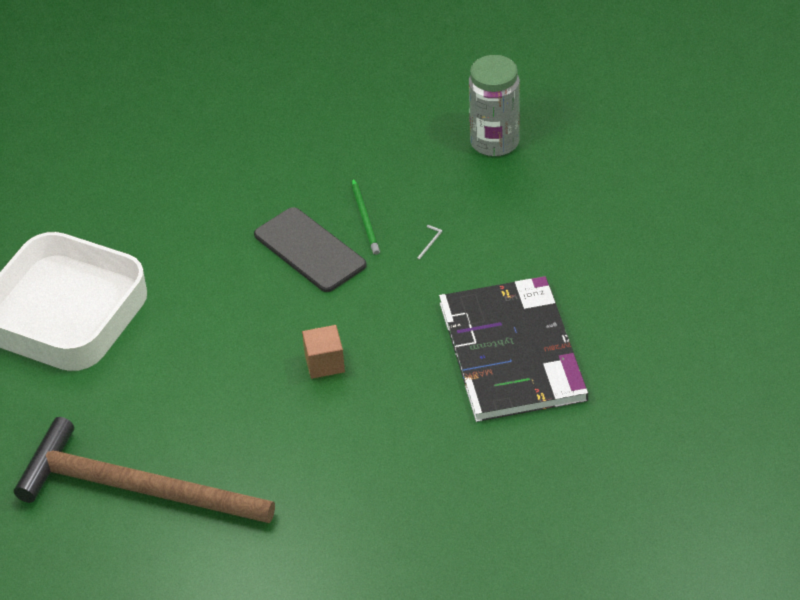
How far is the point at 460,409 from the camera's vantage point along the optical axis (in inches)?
93.13

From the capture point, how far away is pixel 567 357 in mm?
2395

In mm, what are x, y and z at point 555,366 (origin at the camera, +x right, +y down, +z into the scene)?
(186, 79, 2386)

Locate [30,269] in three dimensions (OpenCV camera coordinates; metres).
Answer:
(-0.473, -0.039, 2.556)

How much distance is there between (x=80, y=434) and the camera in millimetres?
2364

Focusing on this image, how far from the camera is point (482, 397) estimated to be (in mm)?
2357

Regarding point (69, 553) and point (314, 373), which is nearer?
point (69, 553)

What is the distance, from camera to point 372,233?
2.567 metres

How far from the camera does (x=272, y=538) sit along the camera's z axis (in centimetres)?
224.6

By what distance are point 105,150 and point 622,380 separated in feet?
2.624

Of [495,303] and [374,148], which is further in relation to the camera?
[374,148]

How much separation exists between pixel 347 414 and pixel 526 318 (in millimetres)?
256

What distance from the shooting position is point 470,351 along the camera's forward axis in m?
2.409

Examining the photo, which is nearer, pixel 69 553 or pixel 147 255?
pixel 69 553

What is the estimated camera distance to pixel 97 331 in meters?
2.424

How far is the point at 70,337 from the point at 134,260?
0.415 ft

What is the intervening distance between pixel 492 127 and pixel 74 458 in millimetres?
720

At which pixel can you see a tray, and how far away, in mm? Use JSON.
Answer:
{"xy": [67, 300], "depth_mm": 2515}

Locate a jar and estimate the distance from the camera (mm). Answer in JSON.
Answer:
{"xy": [494, 105], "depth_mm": 2599}
